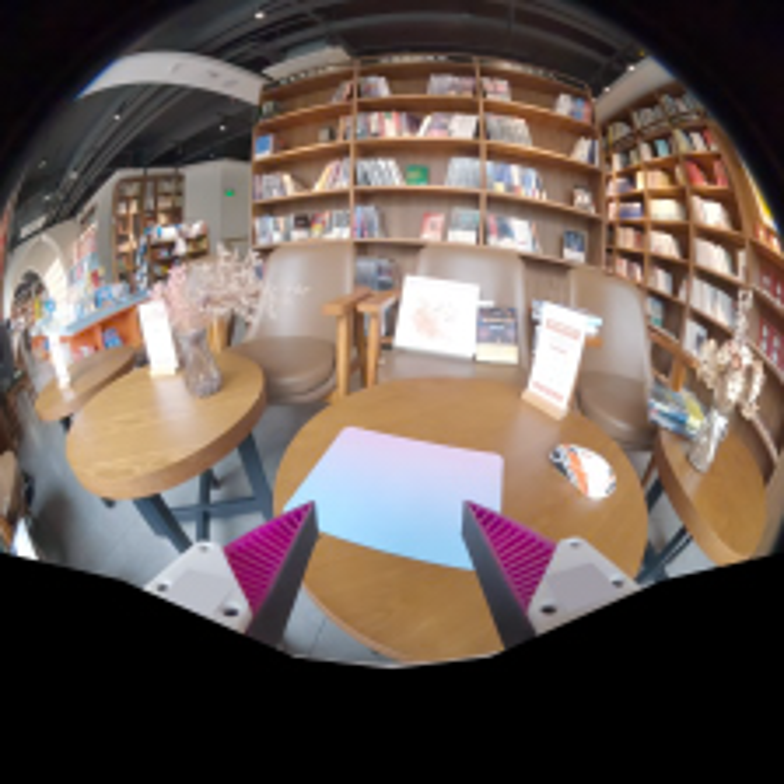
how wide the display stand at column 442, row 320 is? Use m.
0.270 meters.

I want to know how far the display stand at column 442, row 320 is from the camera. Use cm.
109.1 centimeters.

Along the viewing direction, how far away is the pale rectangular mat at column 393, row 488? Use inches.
15.6 inches.

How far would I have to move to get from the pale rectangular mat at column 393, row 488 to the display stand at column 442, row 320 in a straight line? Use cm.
81.7 centimeters.

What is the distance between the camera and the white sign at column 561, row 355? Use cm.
52.7 centimeters.

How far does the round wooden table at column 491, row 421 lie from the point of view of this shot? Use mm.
543 millimeters.

